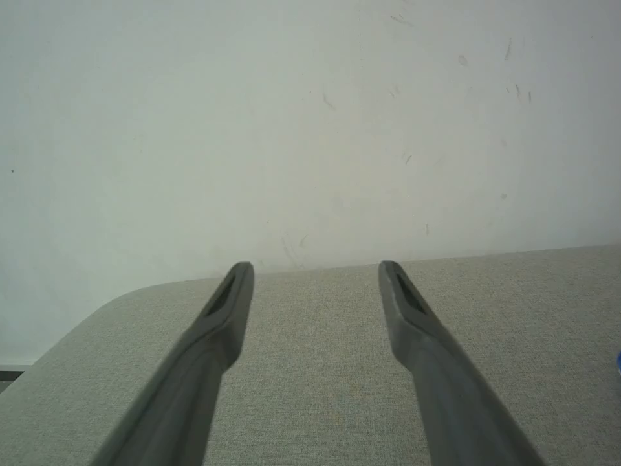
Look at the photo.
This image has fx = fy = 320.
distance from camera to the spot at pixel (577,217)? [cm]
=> I'd estimate 49.0 cm.
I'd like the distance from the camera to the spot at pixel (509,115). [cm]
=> The camera is 44.0 cm from the spot at pixel (509,115).
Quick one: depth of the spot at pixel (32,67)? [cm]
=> Its depth is about 52.2 cm.
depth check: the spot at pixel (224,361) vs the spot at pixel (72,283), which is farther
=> That's the spot at pixel (72,283).
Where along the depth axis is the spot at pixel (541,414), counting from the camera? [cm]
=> The depth is 20.4 cm.
